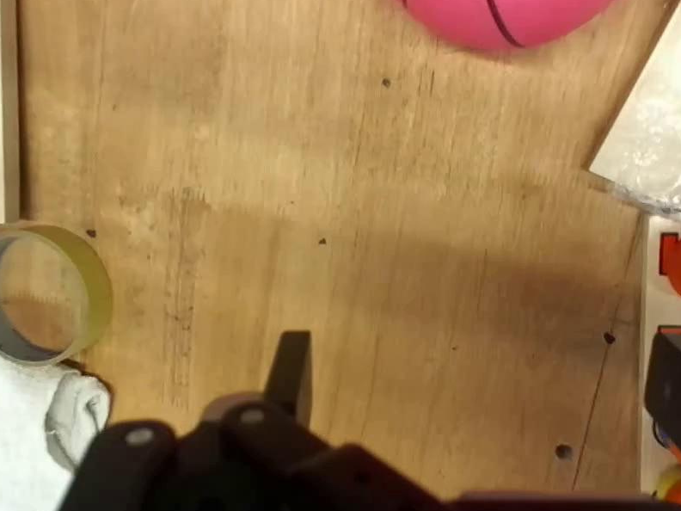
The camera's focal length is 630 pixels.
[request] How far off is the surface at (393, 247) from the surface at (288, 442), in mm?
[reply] 248 mm
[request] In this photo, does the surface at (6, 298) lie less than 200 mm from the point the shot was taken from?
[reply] no
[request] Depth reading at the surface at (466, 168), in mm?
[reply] 334 mm
